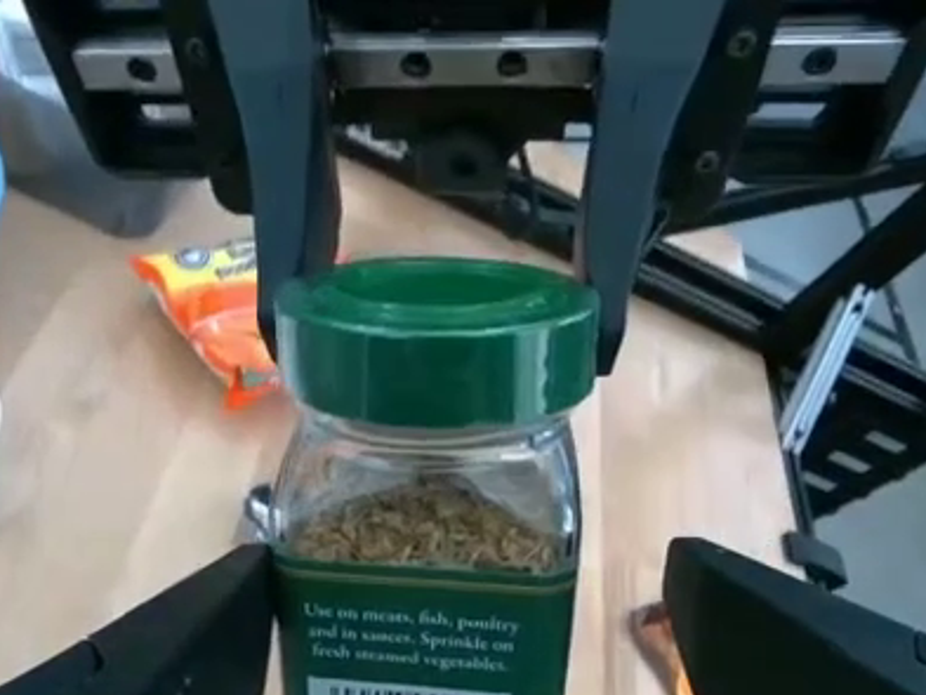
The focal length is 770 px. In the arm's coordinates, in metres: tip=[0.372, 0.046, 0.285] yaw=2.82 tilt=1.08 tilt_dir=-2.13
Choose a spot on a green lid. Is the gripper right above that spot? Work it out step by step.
Green lid: pixel (437, 342)
Going straight down, the gripper lands at: (465, 565)
Gap right in the image ≈ -0.020 m
Gap up in the image ≈ 0.006 m
Image right, in the arm's axes = (cos(yaw), sin(yaw)) = (cos(2.82), sin(2.82)) = (-0.949, 0.316)
Image up, in the arm's axes = (-sin(yaw), cos(yaw)) = (-0.316, -0.949)
Move = gap right × image right + gap up × image up = -0.020 × (-0.949, 0.316) + 0.006 × (-0.316, -0.949) = (0.017, -0.012) m
Target = tip + move = (0.372, 0.046) + (0.017, -0.012) = (0.389, 0.034) m
Distance to move = √(0.017² + (-0.012)²) = 0.021 m
Lined up (within 0.02 m)? 0.021 ≥ 0.02, so no
